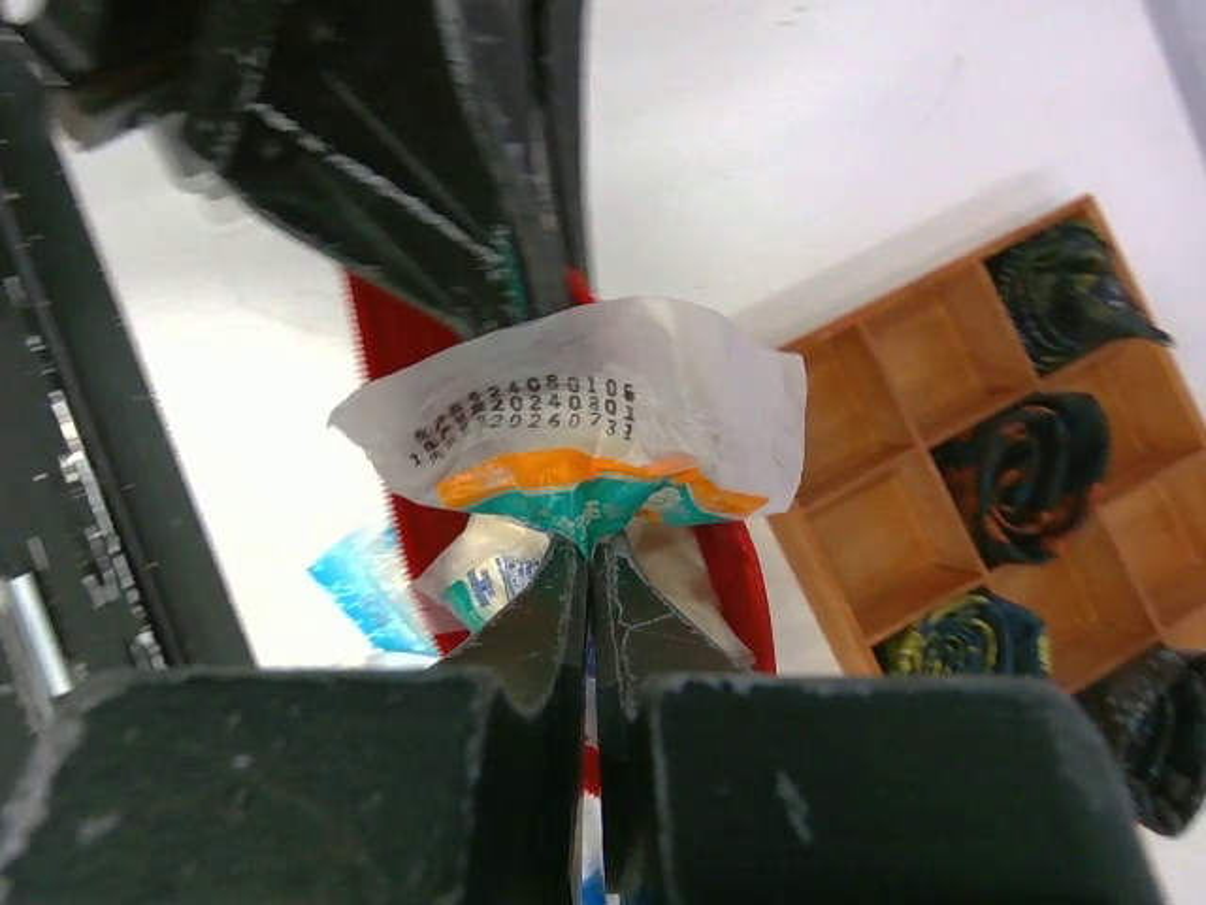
Q: Find the true width of the white packet near (575, 423). (in cm)
A: About 4 centimetres
Q: I'm wondering how far the brown wooden compartment tray near (924, 362) is from the white packet near (575, 423). (in cm)
A: About 41 centimetres
Q: Along its longest axis, how long is the white packet near (575, 423) (cm)?
A: About 8 centimetres
Q: Of the two, the white packet near (575, 423) and the brown wooden compartment tray, which is closest to the camera?
A: The white packet
